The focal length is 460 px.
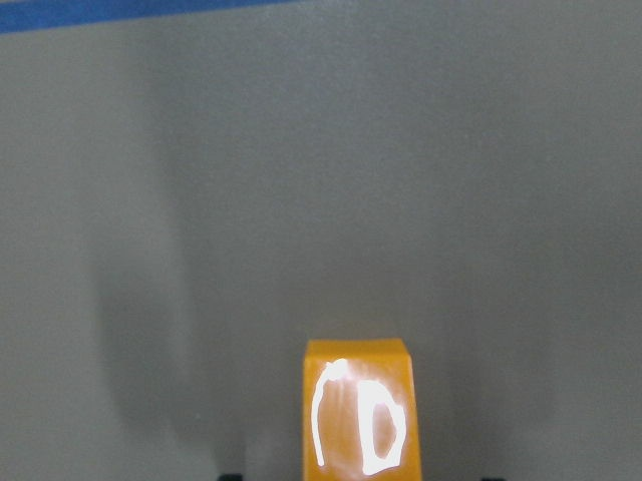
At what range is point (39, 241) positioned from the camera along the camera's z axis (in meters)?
0.154

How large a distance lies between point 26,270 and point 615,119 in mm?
198

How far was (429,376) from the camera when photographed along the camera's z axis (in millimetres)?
153

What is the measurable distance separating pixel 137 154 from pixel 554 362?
0.499 ft

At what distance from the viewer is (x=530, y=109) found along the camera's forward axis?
14.8 centimetres

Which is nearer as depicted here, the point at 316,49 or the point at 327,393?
the point at 327,393

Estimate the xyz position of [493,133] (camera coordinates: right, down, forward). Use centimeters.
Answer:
(5.5, -3.4, 14.8)

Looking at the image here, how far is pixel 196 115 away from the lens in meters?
0.151

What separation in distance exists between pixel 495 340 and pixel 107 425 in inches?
5.21

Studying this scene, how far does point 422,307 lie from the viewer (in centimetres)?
15.2

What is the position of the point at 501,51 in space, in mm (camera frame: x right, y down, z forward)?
(57, -60, 147)

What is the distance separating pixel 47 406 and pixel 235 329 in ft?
0.228

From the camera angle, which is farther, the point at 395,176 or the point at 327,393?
the point at 395,176

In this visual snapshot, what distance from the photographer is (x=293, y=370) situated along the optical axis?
0.154m

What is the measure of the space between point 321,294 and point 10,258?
0.104 m

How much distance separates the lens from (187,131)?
15.1 cm

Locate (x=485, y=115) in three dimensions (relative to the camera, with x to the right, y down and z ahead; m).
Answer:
(0.052, -0.039, 0.148)

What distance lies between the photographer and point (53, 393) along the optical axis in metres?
0.156

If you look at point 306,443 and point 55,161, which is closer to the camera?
point 306,443

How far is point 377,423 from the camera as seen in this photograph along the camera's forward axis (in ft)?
0.409

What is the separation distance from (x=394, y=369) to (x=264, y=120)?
0.087 m
